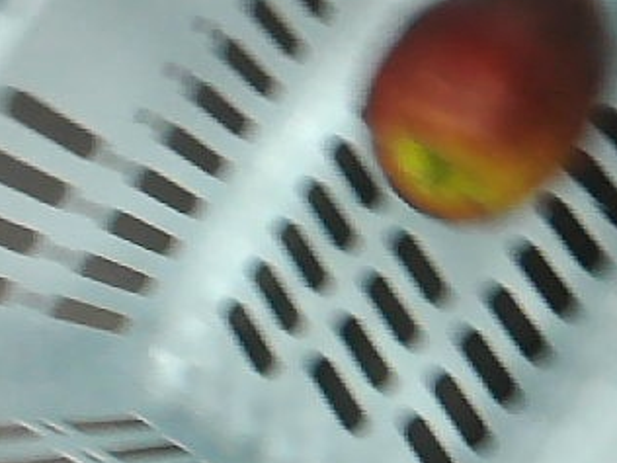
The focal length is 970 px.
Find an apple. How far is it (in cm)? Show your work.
Pixel: (487, 88)
Edge pixels: (380, 161), (606, 26)
Size in the image = √((606 - 380)² + (161 - 26)²) = 263 px
Real size ≈ 8.3 cm
Depth = focal length × real size / size in the image = 970 × 8.3 / 263 = 30.6 cm
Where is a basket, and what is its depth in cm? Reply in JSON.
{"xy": [321, 442], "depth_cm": 34.1}
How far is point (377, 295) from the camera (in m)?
0.35
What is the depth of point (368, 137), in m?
0.34
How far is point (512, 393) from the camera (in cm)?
33.0
